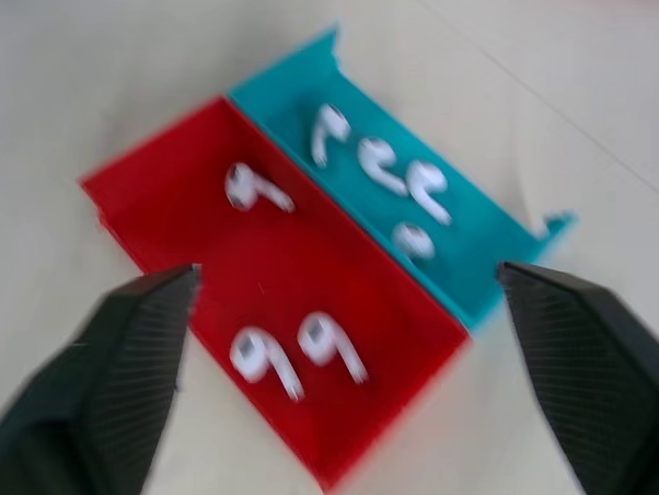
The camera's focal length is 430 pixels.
How far does the red tray located at <261, 277> sit from pixel <241, 396>? Answer: 5.8 cm
Measure pixel <348, 136> to pixel <268, 451>, straight line. Answer: 17.6 cm
Estimate how far pixel <604, 440> lies from pixel <533, 378> in the physical scene. Answer: 2.2 cm
Estimate the distance between the camera and the red tray located at <261, 277>. Answer: 22.1 cm
I'm trying to figure out if pixel <432, 380> or pixel <441, 208> is closer to the camera. Which? Answer: Pixel <432, 380>
Is distance camera to pixel <241, 396> smaller than 16 cm? Answer: No
